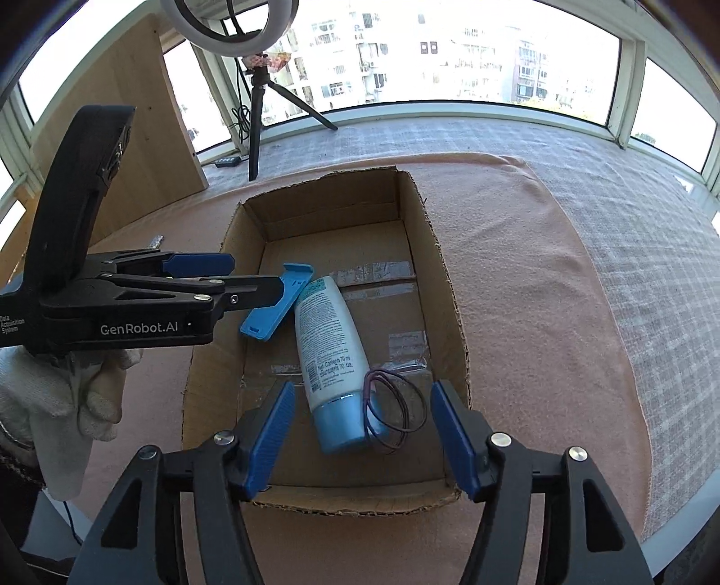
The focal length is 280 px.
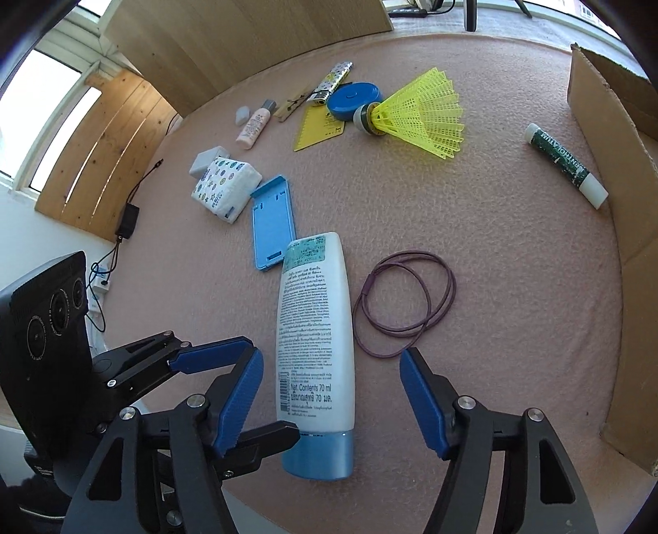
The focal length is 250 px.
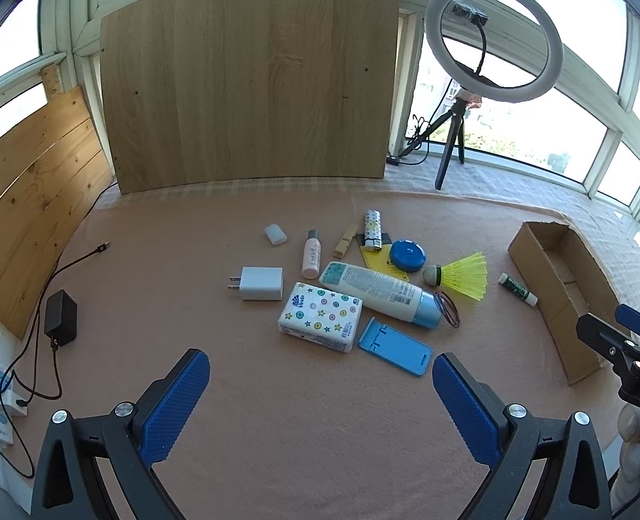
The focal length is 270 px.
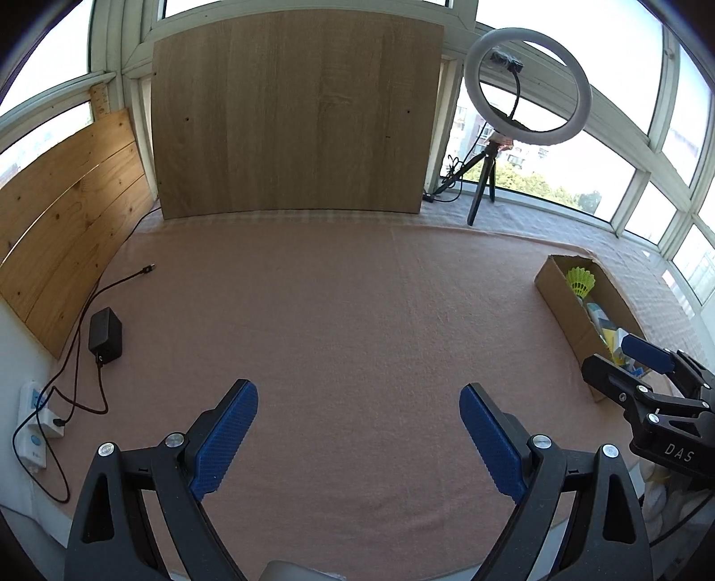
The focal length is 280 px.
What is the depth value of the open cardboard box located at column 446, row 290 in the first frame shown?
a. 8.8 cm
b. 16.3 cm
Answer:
b. 16.3 cm
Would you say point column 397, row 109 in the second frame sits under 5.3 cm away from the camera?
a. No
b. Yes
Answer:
a. No
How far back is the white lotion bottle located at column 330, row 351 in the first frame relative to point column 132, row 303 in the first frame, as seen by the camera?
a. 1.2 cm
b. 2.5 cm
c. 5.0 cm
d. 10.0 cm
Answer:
d. 10.0 cm
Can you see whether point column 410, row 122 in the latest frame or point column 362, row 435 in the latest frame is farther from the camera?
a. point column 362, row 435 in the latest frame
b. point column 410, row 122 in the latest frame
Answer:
b. point column 410, row 122 in the latest frame
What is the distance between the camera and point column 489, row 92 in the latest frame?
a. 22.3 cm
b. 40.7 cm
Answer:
b. 40.7 cm
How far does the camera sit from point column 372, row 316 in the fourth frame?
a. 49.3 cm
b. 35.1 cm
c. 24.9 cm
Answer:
b. 35.1 cm
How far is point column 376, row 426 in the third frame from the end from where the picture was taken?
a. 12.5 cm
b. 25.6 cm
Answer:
a. 12.5 cm
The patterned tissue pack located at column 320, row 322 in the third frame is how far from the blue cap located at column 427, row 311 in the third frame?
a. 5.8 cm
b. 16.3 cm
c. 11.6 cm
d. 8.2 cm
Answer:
c. 11.6 cm
